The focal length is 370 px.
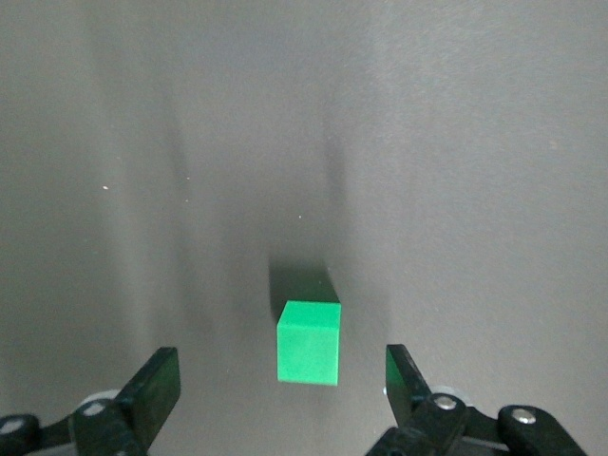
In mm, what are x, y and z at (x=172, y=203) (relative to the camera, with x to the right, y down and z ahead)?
(-83, -18, 227)

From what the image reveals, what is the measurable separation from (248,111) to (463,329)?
183 mm

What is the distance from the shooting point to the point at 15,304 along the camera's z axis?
0.834 feet

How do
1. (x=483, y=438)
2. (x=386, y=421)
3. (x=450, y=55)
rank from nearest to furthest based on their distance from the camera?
(x=483, y=438)
(x=450, y=55)
(x=386, y=421)

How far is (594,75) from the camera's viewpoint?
188 mm

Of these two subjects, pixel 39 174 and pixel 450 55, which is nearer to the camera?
pixel 450 55

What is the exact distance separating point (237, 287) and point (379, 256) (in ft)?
0.30

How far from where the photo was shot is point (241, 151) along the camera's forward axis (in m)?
0.22

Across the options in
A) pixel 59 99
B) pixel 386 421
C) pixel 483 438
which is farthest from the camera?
pixel 386 421

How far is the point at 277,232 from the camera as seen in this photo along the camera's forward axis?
0.22 m

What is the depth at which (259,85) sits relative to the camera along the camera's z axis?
0.676 feet

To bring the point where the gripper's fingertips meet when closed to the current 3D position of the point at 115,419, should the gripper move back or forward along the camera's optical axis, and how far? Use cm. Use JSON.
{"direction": "back", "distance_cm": 6.2}

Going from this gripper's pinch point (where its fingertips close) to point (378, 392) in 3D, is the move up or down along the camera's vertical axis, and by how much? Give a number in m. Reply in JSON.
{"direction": "down", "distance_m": 0.044}

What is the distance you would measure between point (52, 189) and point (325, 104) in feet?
0.59

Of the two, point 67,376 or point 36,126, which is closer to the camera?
point 36,126

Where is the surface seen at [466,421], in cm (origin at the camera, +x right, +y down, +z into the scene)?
(4.4, 5.2, 10.0)

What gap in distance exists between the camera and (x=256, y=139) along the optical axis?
21.3 cm

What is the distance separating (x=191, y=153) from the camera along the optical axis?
21.9cm

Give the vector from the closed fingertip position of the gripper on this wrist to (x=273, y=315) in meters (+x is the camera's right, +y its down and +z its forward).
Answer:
(-0.011, -0.008, 0.073)

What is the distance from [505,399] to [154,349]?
0.769ft

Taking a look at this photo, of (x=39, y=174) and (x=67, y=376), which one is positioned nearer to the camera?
(x=39, y=174)

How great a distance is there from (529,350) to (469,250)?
0.247 ft

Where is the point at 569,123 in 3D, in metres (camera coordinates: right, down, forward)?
(0.140, -0.058, 0.194)

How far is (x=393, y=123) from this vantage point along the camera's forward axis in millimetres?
204

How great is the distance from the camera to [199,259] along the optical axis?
233 mm

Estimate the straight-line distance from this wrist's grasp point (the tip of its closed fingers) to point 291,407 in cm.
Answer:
10.4

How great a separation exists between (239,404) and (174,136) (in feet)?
0.60
